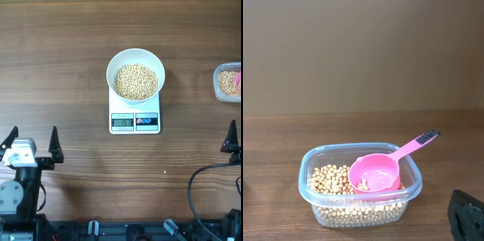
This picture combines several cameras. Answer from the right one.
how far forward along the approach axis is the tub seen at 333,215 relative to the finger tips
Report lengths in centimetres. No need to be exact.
about 12 centimetres
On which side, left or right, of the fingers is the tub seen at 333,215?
left
